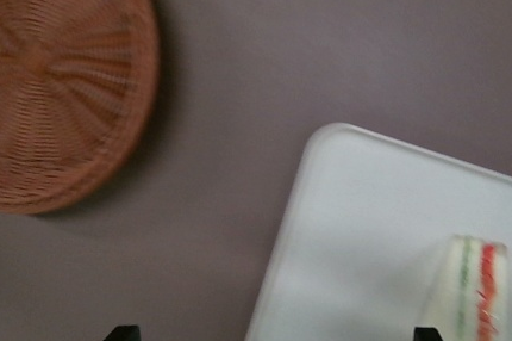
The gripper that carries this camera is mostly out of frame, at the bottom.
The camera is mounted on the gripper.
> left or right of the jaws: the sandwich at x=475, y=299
right
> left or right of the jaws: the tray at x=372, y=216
right
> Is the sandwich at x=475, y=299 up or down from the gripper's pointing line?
down
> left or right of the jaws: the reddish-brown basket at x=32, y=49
left
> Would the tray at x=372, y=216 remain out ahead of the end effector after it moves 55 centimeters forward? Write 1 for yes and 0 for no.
0
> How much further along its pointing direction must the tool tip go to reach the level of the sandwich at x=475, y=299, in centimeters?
approx. 25.0 centimeters
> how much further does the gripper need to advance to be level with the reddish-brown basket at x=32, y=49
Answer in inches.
approx. 12.8 inches
